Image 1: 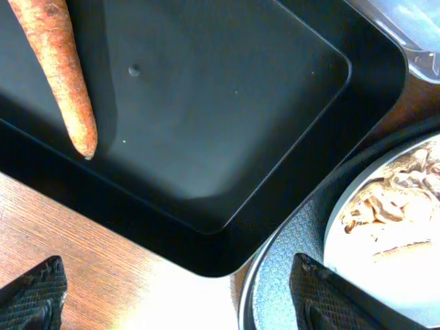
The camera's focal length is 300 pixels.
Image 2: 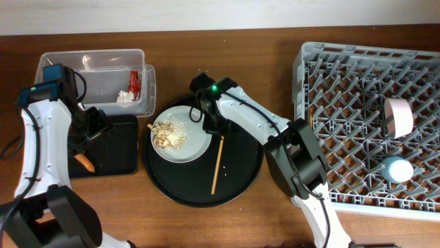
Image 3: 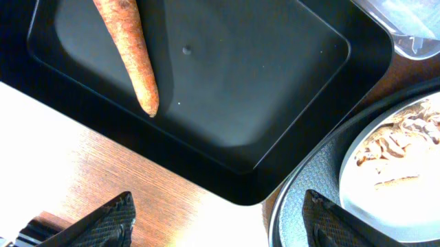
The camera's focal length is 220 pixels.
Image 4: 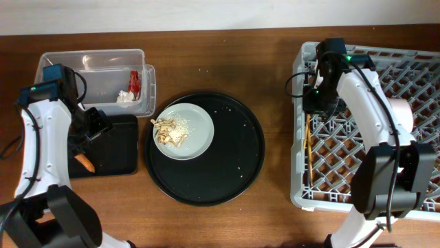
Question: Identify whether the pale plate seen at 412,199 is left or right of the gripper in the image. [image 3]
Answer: Right.

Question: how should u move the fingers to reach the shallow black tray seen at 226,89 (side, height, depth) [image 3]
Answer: 0.6 cm to the right, then 0.9 cm up, then 13.3 cm forward.

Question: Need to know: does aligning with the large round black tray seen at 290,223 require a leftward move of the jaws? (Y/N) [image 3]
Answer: N.

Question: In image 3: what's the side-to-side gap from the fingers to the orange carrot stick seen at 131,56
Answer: 7.1 cm to the left.

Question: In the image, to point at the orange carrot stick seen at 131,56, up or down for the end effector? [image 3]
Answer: Up.

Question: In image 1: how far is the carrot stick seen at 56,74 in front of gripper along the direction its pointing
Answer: 11.1 cm.

